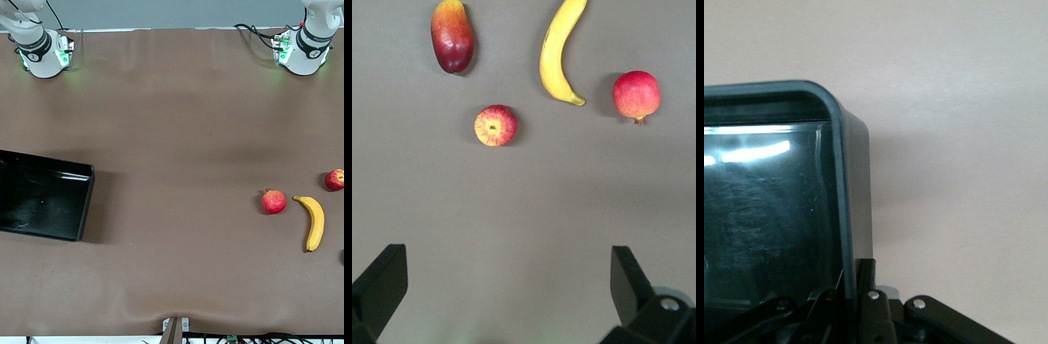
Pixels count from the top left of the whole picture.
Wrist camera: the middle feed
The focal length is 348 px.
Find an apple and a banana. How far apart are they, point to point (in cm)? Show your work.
Apple: at (495, 125), depth: about 56.7 cm
Banana: at (556, 48), depth: about 57.1 cm
Difference across the image: about 16.1 cm
Depth difference = 57.1 - 56.7 = 0.4 cm
Distance = sqrt(difference across the image^2 + depth difference^2) = sqrt(16.1^2 + 0.4^2) = 16.1 cm
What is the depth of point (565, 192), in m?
0.644
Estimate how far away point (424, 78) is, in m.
0.625
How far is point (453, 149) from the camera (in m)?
0.641
